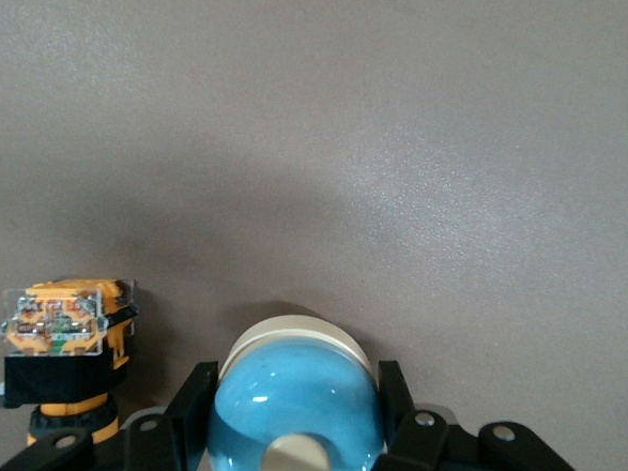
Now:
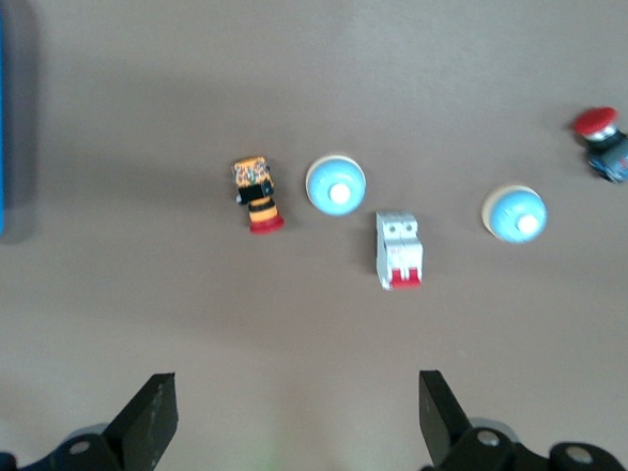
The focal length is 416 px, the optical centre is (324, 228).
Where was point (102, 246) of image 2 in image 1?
out of view
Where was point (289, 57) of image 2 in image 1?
[251, 60]
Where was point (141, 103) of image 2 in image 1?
out of view
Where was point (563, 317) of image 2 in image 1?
out of view
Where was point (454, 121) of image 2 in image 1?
[612, 301]
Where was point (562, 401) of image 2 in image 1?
out of view
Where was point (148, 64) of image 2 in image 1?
out of view
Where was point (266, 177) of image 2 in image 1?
[102, 340]
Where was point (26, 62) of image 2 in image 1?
out of view
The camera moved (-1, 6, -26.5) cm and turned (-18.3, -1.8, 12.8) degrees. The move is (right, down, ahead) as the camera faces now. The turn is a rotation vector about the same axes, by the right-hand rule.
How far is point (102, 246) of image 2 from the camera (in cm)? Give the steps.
Same point in image 1: out of view, so can't triangulate
Depth by eye ≈ 46.6 cm
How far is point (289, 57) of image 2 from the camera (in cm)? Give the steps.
Same point in image 1: (251, 60)
Lens distortion: small
Corrected for the turn = (251, 60) rotated by (18.3, 1.8, -12.8) degrees = (192, -96)
Shift in y = -96 - 57 = -153 px
Pixels from centre = -96 - 228 = -324 px
Depth = (focal length * move down - pixels from centre * move ahead) / shift = (416 * 6 - (-324) * (-26.5)) / (-153) = (2496 - 8586) / (-153) = -6090 / (-153) = 39.8 cm
